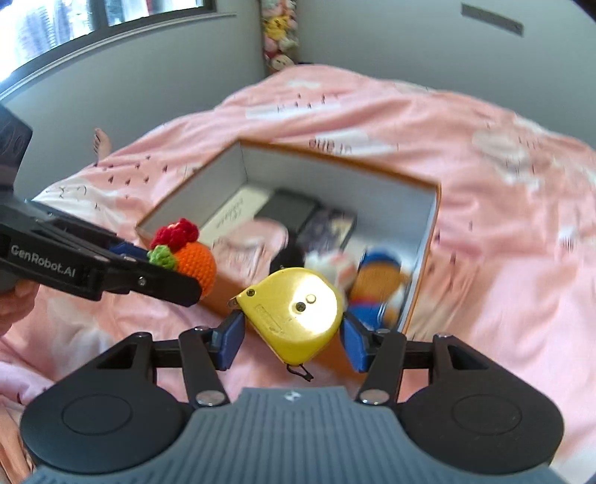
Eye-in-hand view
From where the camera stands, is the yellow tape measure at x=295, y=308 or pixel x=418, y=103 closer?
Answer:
That's the yellow tape measure at x=295, y=308.
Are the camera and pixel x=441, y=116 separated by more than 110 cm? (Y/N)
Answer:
N.
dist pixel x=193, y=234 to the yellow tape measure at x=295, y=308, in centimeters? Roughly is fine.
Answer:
It's about 9 cm.
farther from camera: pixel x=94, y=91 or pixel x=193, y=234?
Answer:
Pixel x=94, y=91 is further away.
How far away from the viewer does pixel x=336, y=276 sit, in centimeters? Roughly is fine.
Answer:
Depth: 28 cm.
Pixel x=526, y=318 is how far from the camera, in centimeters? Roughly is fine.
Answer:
18 cm.
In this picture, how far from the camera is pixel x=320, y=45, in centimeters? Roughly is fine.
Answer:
About 166 cm.
